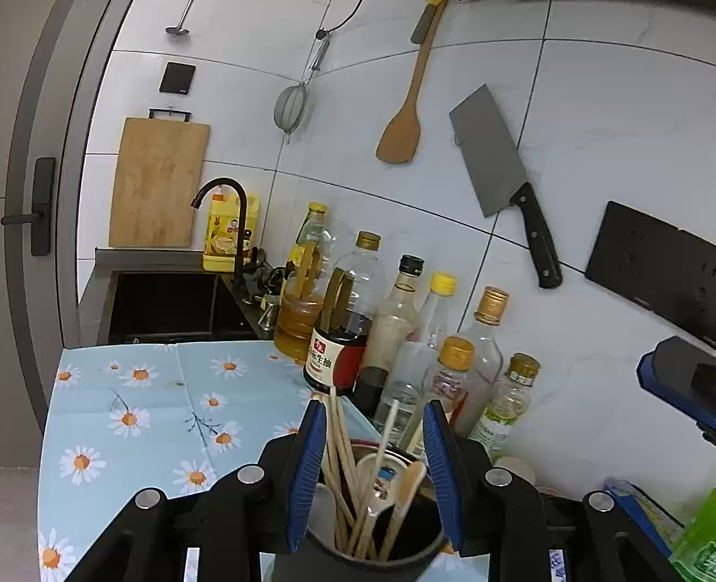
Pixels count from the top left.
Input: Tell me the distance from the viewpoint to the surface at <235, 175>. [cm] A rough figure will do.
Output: That's 96 cm.
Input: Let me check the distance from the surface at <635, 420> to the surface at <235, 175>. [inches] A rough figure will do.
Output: Close to 42 in.
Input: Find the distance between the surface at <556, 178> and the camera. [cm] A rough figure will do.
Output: Close to 34 cm.
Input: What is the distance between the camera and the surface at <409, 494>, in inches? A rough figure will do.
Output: It's 8 in away.
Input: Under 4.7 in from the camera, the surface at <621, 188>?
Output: No
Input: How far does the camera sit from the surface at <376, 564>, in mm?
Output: Roughly 136 mm.
